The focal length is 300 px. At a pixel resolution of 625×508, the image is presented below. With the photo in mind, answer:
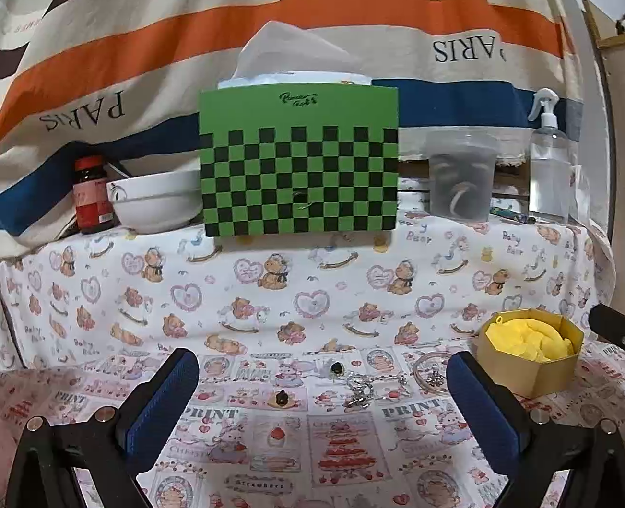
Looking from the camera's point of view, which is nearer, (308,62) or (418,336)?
(308,62)

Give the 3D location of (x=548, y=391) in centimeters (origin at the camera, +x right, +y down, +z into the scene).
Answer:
(22.5, 12.8, 18.9)

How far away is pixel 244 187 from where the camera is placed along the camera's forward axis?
242mm

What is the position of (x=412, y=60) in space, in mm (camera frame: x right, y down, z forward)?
(126, -252, 306)

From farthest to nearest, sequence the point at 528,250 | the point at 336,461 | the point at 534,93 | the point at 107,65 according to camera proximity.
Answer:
1. the point at 534,93
2. the point at 528,250
3. the point at 107,65
4. the point at 336,461

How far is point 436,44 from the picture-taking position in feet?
1.02

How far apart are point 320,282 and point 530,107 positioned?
0.43 metres

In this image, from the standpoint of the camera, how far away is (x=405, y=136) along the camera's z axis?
1.128ft

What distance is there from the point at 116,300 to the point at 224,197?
0.611 feet

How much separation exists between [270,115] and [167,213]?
139 millimetres

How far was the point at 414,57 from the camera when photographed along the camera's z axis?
30.4cm

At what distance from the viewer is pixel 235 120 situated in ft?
0.73

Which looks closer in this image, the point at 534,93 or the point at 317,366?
the point at 317,366

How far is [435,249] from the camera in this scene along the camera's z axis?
0.962 feet

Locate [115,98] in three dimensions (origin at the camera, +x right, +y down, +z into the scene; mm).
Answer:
(-229, -183, 250)

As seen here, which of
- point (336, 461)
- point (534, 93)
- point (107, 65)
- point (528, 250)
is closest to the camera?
point (336, 461)

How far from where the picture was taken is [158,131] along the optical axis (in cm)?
32.3

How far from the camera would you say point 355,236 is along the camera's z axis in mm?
283

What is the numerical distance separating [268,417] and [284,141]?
0.748 feet

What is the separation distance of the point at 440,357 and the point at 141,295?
33.9 cm

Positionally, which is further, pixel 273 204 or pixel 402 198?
pixel 402 198

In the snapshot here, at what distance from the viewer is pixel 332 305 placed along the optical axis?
0.30 metres

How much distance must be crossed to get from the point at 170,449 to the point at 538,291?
1.464 ft
